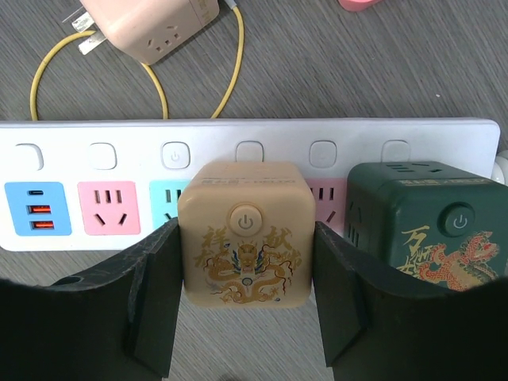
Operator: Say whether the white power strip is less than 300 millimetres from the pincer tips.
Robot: Yes.
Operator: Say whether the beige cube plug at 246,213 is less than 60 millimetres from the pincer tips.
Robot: Yes.
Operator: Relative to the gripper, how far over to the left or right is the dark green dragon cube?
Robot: 74 millimetres right.
